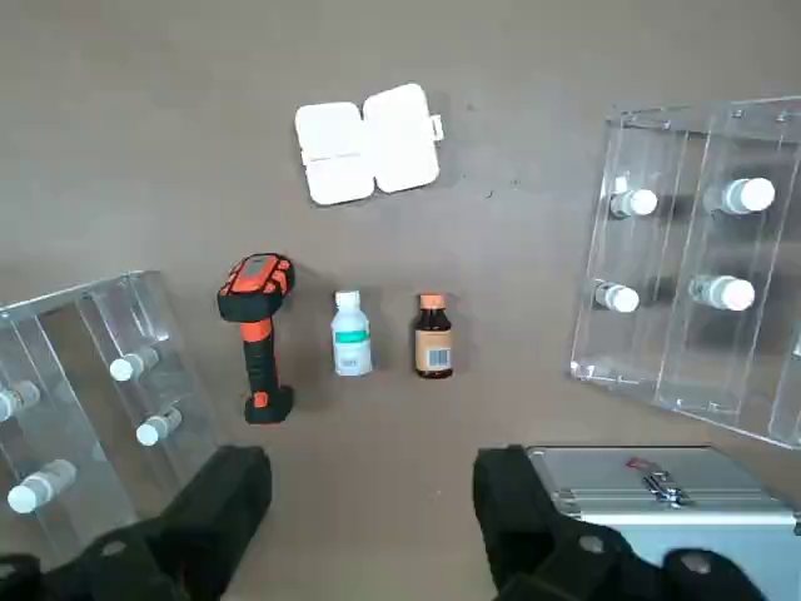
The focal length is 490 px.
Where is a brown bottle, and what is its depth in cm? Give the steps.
Location: (432, 328)
Endpoints: (432, 294), (434, 378)
Size in pixels = sqrt((434 - 432)^2 + (378 - 294)^2) = 84 px
Actual size: about 9.8 cm
Distance from the camera = focal length * actual size / size in pixels = 490 * 9.8 / 84 = 57.2 cm
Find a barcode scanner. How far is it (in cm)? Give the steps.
Location: (259, 282)
Endpoints: (254, 423), (256, 254)
Size in pixels = sqrt((256 - 254)^2 + (423 - 254)^2) = 169 px
Actual size: about 19.5 cm
Distance from the camera = focal length * actual size / size in pixels = 490 * 19.5 / 169 = 56.5 cm
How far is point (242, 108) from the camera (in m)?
0.564
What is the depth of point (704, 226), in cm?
56.2
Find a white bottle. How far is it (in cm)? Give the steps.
Location: (348, 326)
Endpoints: (347, 292), (354, 374)
Size in pixels = sqrt((354 - 347)^2 + (374 - 292)^2) = 82 px
Actual size: about 9.7 cm
Distance from the camera = focal length * actual size / size in pixels = 490 * 9.7 / 82 = 58.0 cm
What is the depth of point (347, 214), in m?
0.581
